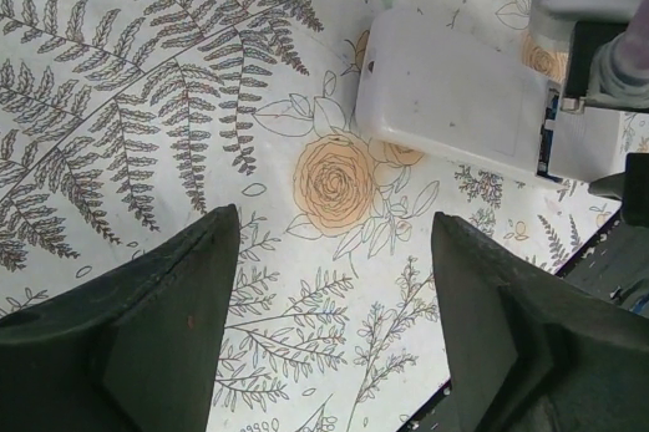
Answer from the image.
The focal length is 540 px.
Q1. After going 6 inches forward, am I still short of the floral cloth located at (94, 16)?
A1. no

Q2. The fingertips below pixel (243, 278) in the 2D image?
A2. no

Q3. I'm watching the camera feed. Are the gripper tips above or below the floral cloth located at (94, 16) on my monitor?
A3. below

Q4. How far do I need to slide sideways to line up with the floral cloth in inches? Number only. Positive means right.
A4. -3.0

